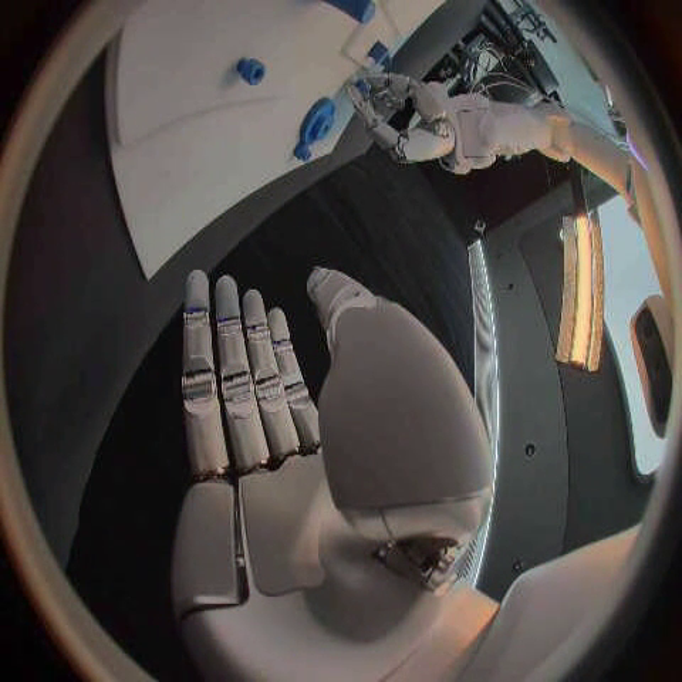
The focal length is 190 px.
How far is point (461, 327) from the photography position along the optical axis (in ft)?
5.42

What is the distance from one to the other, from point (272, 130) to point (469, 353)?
2165mm

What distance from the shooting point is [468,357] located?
1669mm

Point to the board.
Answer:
(185,128)

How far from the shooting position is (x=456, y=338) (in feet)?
5.01

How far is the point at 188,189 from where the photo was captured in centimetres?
11.1

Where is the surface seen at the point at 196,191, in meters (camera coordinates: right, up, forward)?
(-0.122, 0.104, 0.121)

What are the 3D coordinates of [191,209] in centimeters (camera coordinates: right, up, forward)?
(-13.3, 9.5, 12.9)

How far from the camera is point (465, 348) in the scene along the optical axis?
1.65 metres

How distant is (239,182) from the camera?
0.17 m

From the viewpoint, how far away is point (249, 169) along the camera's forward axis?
16.9 cm

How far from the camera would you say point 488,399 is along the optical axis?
1504 mm
